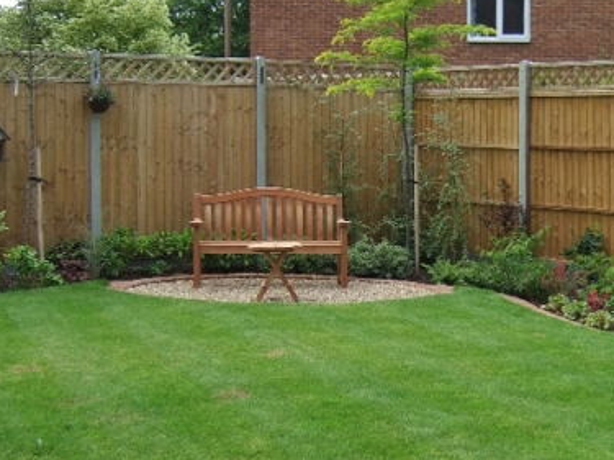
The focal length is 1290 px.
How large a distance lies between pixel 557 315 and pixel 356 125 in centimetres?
498

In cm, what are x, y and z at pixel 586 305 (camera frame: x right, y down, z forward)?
(238, 64, 1085)

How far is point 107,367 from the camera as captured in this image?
8.73 meters

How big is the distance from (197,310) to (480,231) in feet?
14.6

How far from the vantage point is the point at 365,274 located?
1389cm

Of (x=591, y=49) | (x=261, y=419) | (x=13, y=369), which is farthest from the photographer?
(x=591, y=49)

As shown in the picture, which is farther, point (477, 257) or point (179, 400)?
point (477, 257)

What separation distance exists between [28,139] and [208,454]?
27.6 ft

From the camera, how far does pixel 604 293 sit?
1114 cm

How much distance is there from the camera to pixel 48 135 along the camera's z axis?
47.3 ft

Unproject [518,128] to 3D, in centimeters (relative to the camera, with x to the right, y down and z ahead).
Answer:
(228, -110, 1395)

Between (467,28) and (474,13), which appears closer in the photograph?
(467,28)

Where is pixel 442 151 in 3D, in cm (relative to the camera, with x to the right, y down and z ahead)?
(155, -89, 1470)

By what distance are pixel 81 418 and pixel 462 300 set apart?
5164 mm

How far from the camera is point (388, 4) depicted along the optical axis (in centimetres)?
1382

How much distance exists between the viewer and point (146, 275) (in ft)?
46.1

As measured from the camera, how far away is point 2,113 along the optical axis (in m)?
14.2

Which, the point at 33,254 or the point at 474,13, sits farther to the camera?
the point at 474,13

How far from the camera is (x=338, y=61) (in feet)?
50.9

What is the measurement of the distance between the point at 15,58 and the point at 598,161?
6282 mm

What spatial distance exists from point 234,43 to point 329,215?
3655cm

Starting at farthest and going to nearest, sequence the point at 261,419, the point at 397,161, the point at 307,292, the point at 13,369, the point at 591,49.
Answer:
the point at 591,49
the point at 397,161
the point at 307,292
the point at 13,369
the point at 261,419

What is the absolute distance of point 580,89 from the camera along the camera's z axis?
1313cm
